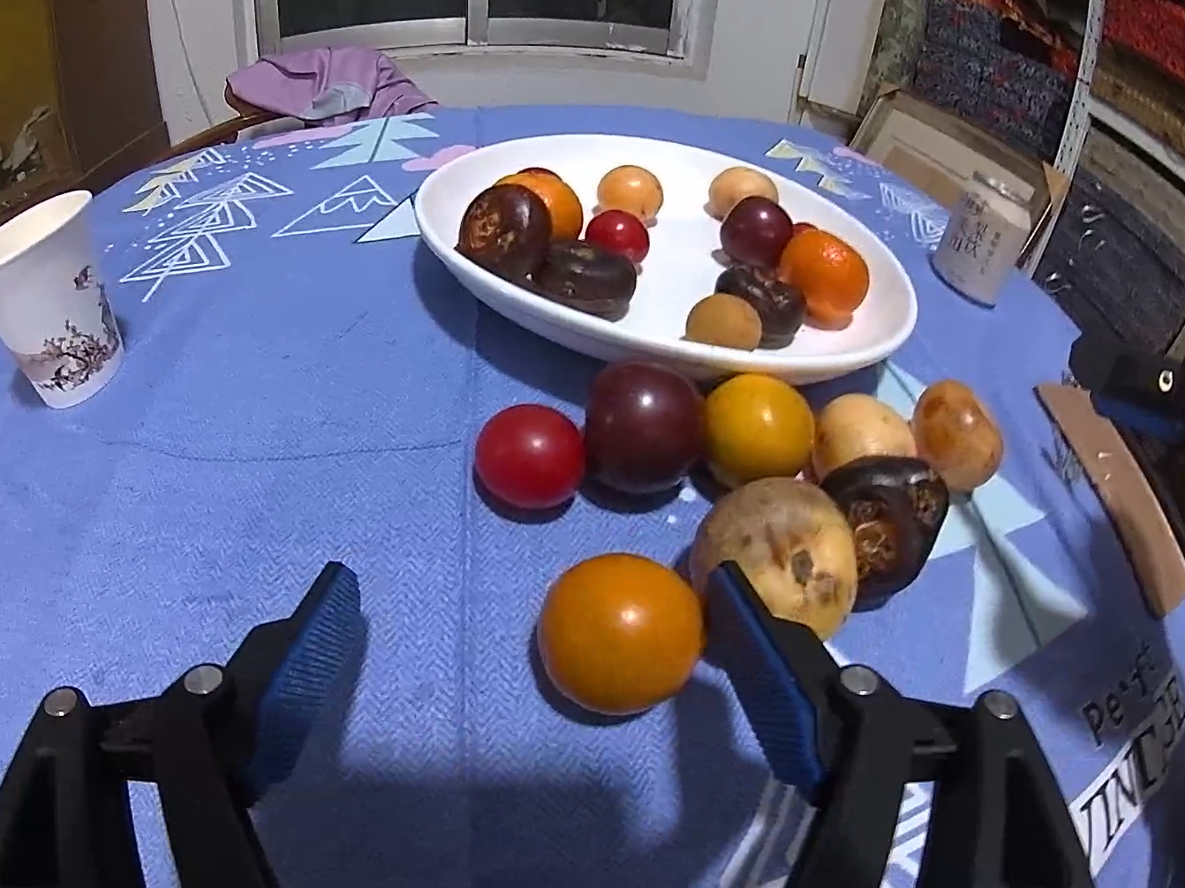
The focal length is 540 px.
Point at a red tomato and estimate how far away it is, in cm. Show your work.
Pixel: (529, 453)
Opposite edges: (474, 457), (584, 457)
Apparent span = 584 - 474 = 110 px
Physical span ≈ 3.1 cm
Distance from the camera = focal length · physical span / apparent span = 540 · 3.1 / 110 = 15.2 cm
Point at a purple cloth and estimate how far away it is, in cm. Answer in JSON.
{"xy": [348, 83], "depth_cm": 81.4}
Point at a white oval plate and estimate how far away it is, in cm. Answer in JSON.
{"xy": [681, 270], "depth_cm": 25.7}
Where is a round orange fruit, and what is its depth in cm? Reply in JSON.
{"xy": [818, 262], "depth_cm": 20.8}
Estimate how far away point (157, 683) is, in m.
0.112
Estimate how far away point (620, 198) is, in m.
0.275
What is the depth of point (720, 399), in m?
0.156
